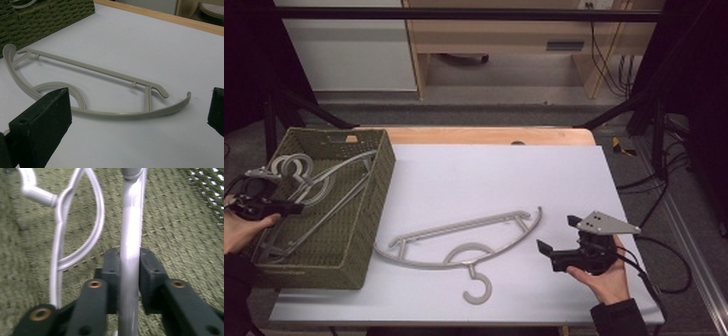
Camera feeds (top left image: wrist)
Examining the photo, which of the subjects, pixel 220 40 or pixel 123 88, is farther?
pixel 220 40

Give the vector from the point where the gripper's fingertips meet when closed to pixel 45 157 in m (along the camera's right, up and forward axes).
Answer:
(-0.048, -0.026, -0.042)

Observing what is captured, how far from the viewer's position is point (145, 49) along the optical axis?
345mm

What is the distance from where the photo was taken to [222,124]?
0.078 metres

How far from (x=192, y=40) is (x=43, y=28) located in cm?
38.3

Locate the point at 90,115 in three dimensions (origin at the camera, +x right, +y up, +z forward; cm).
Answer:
(-3.2, -4.9, 24.0)

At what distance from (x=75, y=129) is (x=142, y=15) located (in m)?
0.438

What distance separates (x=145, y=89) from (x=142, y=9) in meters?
0.411

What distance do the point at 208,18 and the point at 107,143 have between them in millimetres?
1919

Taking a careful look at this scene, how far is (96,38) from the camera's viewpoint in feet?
1.319

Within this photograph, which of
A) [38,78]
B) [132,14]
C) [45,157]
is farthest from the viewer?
[132,14]

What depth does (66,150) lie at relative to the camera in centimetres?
20.9

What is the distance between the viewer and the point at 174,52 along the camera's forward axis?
325 millimetres

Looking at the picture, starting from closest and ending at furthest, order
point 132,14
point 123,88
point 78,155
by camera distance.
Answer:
1. point 78,155
2. point 123,88
3. point 132,14

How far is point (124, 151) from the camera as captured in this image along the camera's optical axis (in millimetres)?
197

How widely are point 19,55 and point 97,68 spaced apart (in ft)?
0.706

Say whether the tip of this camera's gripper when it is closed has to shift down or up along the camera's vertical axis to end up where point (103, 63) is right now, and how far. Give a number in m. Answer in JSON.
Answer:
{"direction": "up", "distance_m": 0.049}

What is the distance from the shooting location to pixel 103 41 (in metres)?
0.390

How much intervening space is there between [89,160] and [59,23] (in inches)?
15.23

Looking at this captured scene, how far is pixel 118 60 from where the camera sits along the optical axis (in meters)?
0.329

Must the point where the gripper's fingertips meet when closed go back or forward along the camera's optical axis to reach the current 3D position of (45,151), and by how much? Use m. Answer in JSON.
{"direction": "back", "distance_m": 0.041}

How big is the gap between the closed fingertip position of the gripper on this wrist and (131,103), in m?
0.140

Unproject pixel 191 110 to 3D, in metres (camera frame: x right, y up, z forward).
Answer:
(0.122, -0.040, 0.224)

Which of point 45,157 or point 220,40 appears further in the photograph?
point 220,40

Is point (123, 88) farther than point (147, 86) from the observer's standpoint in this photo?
Yes

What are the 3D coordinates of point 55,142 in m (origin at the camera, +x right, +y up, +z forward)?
(-0.028, -0.029, 0.078)

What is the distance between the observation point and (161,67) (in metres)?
0.298
